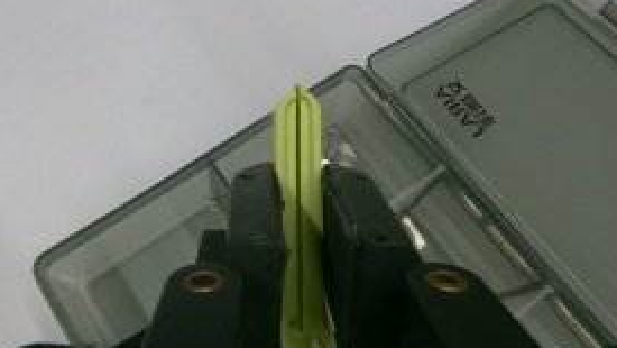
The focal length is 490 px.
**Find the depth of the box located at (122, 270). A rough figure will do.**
Its depth is about 18 centimeters.

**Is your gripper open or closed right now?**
It's nearly closed, with its fingers pressed against something thin between them.

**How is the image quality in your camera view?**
It's a little soft and grainy, with fairly dim light, but the main objects are still clear.

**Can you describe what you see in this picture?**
Two black gripper fingers hold a slim yellow-green object above a translucent grey plastic case with compartments and a lid, which rests on a plain pale surface.

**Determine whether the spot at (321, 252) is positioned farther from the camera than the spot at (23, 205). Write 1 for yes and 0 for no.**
0

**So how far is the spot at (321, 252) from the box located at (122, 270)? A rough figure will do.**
12 centimeters

